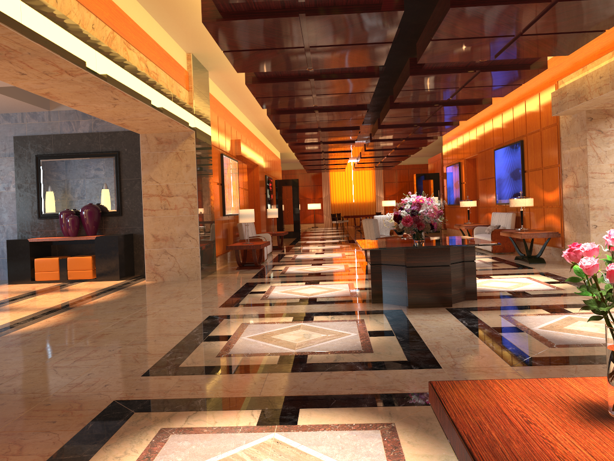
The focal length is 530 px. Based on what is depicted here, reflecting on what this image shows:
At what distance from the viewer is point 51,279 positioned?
1020cm

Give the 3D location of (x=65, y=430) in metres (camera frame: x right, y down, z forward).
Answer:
(-1.41, 1.29, 3.11)

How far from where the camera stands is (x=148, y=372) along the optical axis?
4176 mm

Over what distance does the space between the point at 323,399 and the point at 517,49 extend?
5804 millimetres

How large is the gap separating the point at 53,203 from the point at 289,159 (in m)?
21.1

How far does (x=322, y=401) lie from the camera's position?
11.1 feet

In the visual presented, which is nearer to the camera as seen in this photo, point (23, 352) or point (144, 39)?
point (23, 352)

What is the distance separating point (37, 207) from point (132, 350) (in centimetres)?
741

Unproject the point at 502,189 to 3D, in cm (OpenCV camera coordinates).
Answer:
(496, -49, 1345)

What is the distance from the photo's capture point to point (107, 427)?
3.12m

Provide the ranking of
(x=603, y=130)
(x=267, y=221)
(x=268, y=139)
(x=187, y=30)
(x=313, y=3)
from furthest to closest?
(x=268, y=139), (x=267, y=221), (x=603, y=130), (x=187, y=30), (x=313, y=3)

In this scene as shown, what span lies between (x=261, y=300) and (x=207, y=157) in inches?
171

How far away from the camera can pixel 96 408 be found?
344 centimetres

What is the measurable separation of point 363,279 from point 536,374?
527 centimetres

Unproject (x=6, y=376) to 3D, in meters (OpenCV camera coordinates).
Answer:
(-2.39, 1.33, 4.23)

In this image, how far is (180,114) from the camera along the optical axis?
8882mm

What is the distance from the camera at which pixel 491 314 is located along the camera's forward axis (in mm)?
5776

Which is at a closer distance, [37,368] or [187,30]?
[37,368]

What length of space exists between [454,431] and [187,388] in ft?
8.32

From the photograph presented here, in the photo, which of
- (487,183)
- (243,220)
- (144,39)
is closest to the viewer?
(144,39)

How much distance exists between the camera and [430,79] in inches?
346

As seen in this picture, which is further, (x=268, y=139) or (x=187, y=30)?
(x=268, y=139)

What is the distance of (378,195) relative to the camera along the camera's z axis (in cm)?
3366
